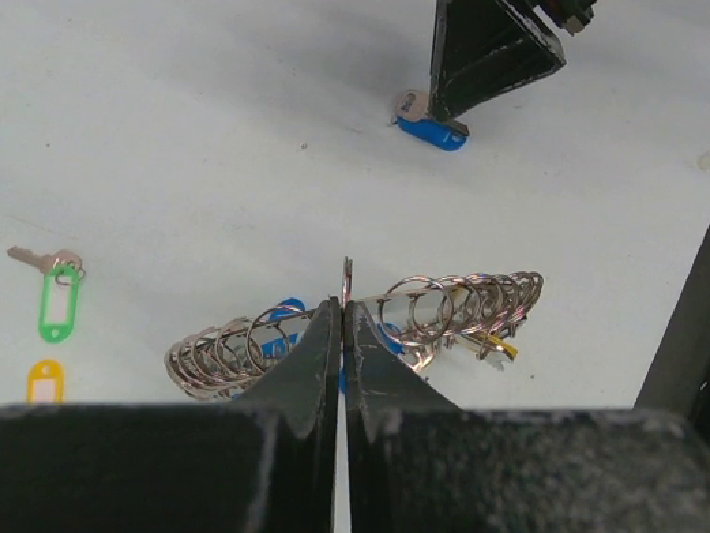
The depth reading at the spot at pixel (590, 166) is 34 centimeters.
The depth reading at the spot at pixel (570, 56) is 36 centimeters.
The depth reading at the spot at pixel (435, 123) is 34 centimeters.
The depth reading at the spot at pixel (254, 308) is 33 centimeters.
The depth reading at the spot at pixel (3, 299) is 34 centimeters.
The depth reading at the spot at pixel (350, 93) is 36 centimeters.
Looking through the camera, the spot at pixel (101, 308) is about 33 centimeters away.
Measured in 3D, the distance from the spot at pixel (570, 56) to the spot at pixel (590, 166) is 8 centimeters.
